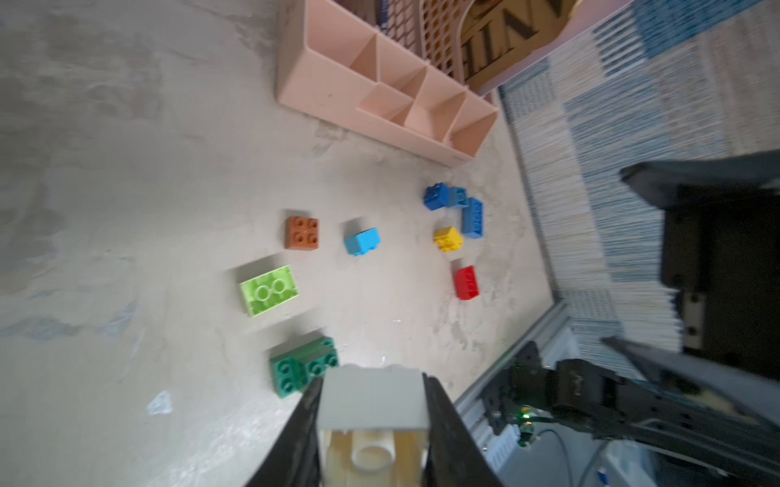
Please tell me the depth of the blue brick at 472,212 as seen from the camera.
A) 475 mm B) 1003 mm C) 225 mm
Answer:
A
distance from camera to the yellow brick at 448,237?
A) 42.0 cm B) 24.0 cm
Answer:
A
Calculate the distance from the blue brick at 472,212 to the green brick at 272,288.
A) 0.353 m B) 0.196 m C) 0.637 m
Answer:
A
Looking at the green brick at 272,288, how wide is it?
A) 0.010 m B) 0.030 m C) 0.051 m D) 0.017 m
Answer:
B
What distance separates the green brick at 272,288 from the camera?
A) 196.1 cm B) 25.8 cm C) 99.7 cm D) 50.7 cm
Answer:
B
